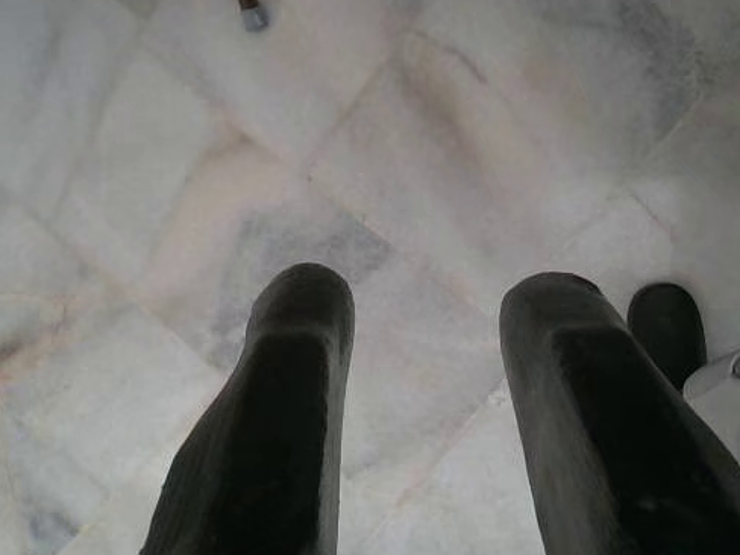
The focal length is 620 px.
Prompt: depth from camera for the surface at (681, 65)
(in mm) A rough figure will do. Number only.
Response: 581

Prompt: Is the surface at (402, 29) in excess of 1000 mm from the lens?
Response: no

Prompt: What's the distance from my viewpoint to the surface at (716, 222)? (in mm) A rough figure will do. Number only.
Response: 582

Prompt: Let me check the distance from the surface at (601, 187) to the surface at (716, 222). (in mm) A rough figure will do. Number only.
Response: 112

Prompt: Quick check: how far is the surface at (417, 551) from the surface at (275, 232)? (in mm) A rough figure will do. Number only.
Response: 382

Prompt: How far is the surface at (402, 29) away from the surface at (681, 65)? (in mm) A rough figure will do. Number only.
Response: 277

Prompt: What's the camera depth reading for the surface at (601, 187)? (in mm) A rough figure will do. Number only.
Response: 603

